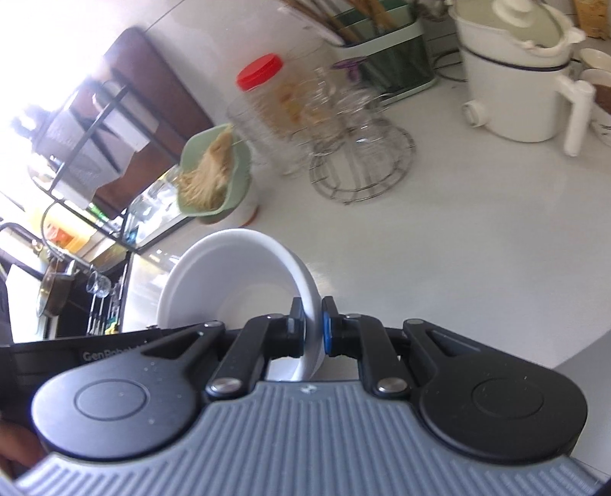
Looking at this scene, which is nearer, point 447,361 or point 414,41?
point 447,361

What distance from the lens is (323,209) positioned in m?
0.42

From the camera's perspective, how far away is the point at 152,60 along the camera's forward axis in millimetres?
390

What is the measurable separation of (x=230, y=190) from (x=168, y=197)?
308 millimetres

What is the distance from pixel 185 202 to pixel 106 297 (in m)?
0.59

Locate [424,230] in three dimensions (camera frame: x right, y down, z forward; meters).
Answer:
(0.141, -0.006, 0.328)

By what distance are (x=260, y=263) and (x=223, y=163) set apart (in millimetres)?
228

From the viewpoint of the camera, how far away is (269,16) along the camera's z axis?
0.40 meters

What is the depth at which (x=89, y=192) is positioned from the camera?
46.1 centimetres

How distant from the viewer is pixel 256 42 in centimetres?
43.3

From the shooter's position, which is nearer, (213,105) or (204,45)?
(204,45)

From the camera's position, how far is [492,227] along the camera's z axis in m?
0.29

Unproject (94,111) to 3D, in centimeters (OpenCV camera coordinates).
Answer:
(-36.9, -21.2, 34.5)

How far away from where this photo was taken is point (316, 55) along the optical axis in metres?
0.41

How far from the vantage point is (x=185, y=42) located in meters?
0.40

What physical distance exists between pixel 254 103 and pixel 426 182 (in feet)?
1.00

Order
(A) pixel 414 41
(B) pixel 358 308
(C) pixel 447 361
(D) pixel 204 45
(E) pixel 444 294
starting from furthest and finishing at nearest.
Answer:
(D) pixel 204 45
(A) pixel 414 41
(B) pixel 358 308
(E) pixel 444 294
(C) pixel 447 361
